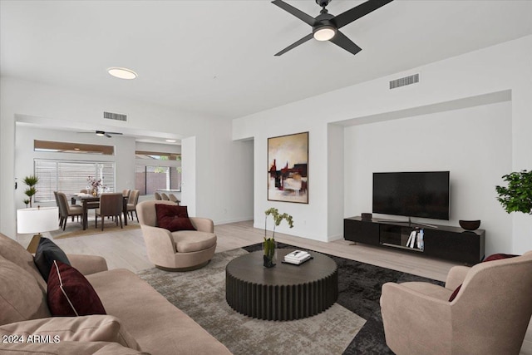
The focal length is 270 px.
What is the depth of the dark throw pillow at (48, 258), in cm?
178.5
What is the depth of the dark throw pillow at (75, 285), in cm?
117.1
